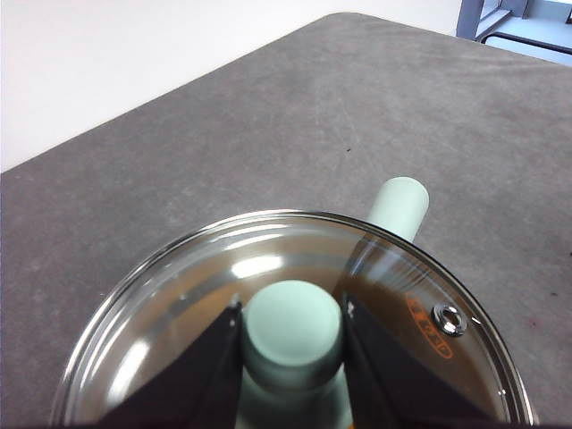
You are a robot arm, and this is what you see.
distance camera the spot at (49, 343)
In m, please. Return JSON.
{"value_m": 0.313}

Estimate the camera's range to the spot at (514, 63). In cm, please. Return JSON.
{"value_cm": 60.2}

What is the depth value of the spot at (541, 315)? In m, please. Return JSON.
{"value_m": 0.317}

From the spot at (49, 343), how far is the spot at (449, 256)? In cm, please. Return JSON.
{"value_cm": 33.4}

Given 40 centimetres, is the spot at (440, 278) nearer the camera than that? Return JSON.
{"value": true}

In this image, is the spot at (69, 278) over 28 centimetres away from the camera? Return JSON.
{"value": true}

